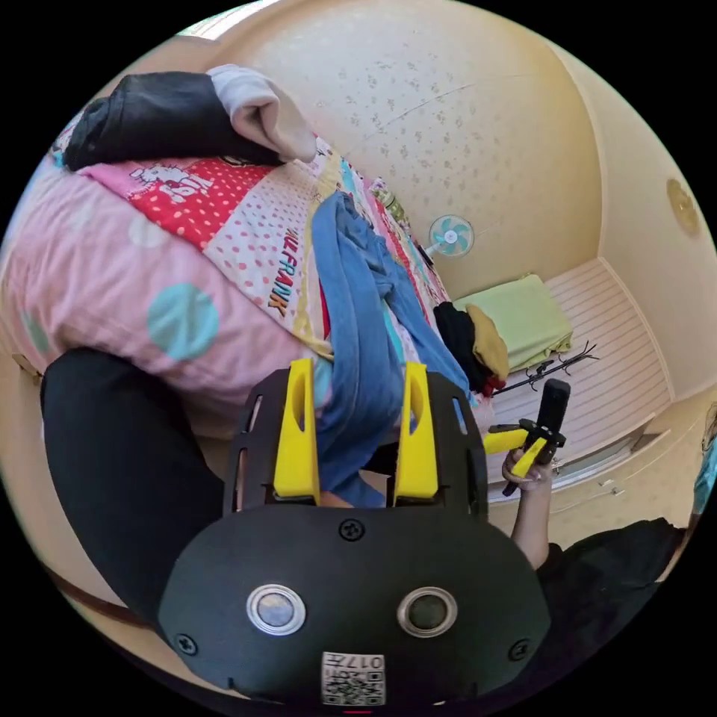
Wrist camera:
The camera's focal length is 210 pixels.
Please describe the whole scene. A wide round view shows a bedroom with colourful bedding and several pieces of clothing laid on top. A black gripper with yellow jaws is in front, and a person's hand at the right holds another black and yellow device. The walls are pale, and one has a small repeated pattern.
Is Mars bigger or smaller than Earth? Mars is smaller than Earth, with about half its diameter.
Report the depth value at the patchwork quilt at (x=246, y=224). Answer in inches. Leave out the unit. 9.2
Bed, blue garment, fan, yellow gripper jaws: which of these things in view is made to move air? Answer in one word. Fan
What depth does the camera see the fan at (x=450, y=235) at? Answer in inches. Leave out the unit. 59.5
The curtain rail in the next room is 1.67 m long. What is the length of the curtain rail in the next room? 1.67 m
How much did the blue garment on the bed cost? Can't tell from the photo.
